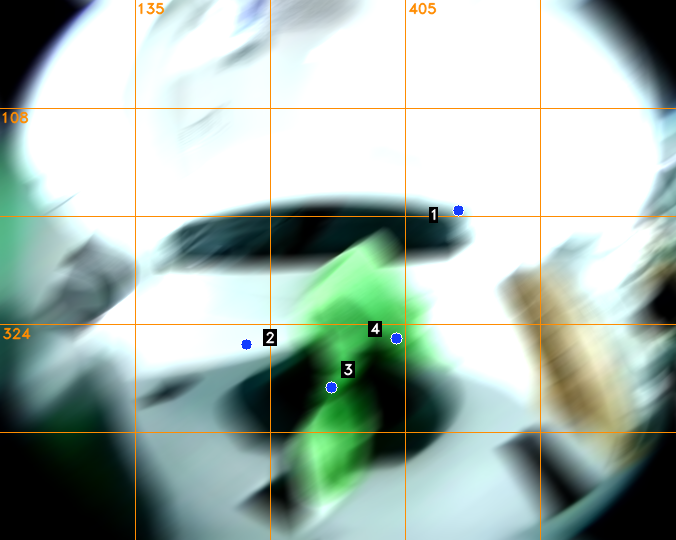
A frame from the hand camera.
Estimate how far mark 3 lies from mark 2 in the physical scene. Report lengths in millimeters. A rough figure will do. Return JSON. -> {"value_mm": 73}
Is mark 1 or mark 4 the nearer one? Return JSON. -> {"value": "mark 4"}
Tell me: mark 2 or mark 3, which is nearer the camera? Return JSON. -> {"value": "mark 3"}
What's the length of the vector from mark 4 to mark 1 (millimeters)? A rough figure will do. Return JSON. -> {"value_mm": 144}
